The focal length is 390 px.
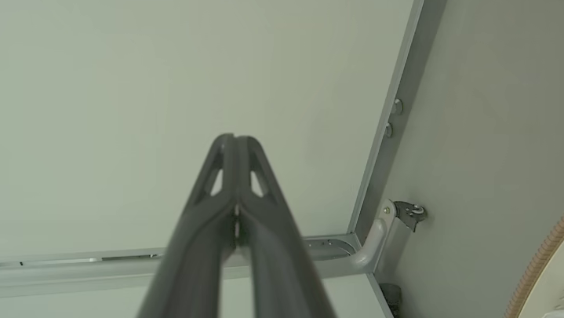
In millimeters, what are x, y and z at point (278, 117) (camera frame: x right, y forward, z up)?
(-8, 799, 86)

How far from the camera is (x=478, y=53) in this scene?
681 millimetres

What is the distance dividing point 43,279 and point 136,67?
52.6cm

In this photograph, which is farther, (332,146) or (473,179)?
(332,146)

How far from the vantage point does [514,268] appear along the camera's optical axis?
25.93 inches

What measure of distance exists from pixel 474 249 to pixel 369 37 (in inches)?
16.36

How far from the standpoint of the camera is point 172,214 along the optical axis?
2.899 feet

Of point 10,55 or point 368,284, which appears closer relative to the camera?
point 10,55

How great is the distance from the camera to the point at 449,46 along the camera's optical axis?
74.6 cm

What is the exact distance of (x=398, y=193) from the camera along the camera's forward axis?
3.183ft

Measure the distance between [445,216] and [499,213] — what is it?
0.136m

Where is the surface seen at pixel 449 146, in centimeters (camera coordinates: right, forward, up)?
(31.1, 77.7, 2.6)

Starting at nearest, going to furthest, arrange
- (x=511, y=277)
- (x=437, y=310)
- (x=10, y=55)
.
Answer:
(x=10, y=55)
(x=511, y=277)
(x=437, y=310)

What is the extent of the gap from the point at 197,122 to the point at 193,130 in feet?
0.067

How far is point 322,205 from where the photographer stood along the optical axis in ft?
3.252

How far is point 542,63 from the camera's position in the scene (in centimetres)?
56.8

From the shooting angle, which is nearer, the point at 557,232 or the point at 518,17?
the point at 557,232

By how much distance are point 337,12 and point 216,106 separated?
0.932 feet

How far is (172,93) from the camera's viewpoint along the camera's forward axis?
706 millimetres

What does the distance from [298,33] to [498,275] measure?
20.35 inches

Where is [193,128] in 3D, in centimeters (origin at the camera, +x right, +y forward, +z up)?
(-17.8, 76.4, 6.1)

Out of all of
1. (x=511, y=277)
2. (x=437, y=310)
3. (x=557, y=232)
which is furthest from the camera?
(x=437, y=310)

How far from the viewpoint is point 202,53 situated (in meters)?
0.672
